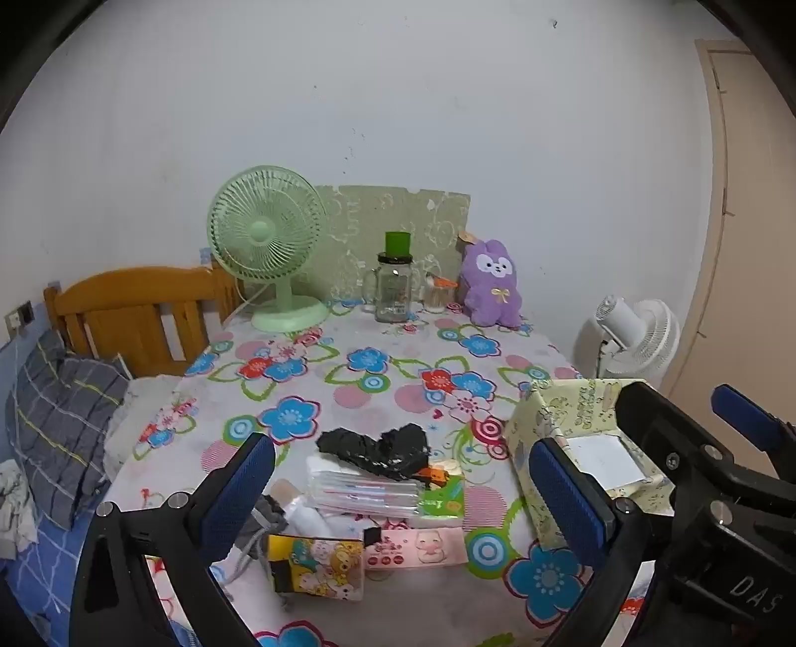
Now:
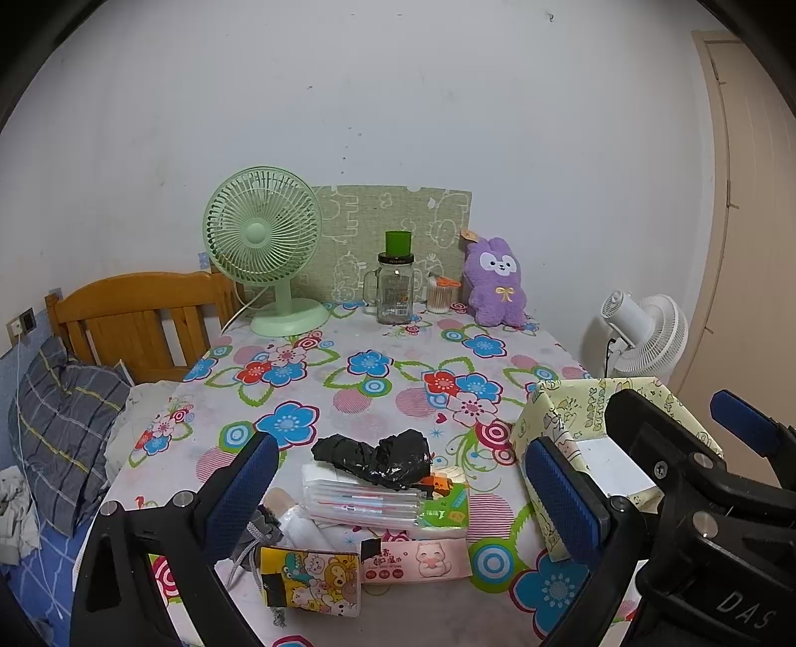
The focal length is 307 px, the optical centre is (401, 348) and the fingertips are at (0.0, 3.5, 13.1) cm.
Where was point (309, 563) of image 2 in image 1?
[315, 549]
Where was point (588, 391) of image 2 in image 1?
[579, 390]
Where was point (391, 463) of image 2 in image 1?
[393, 454]
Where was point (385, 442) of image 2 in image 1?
[387, 435]
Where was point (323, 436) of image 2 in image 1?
[326, 429]
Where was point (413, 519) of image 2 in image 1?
[413, 508]
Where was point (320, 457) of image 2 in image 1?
[324, 449]
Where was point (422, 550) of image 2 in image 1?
[421, 537]
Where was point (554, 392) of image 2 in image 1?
[546, 391]
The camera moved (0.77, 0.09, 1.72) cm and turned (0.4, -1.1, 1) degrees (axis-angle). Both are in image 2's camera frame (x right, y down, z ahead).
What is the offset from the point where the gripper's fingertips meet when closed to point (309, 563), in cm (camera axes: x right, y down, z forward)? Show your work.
In image 1: (315, 549)
Lens distortion: too large to triangulate
Estimated depth ~ 17.2 cm
Right of the camera ~ -6.6 cm
Down from the camera ~ 15.4 cm
Offset = (right, down, depth) - fingertips = (-6.6, 15.4, 17.2) - (0.0, 3.5, 13.1) = (-6.6, 11.9, 4.1) cm
If I closed now, would that point be between the fingertips? no
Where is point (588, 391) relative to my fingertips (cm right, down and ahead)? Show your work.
In image 1: (579, 390)
Lens distortion: too large to triangulate
Estimated depth ~ 28.4 cm
Right of the camera ~ 20.2 cm
Down from the camera ~ 4.6 cm
Offset = (right, down, depth) - fingertips = (20.2, 4.6, 28.4) - (0.0, 3.5, 13.1) = (20.2, 1.1, 15.3) cm
If I closed now, would that point be between the fingertips? no
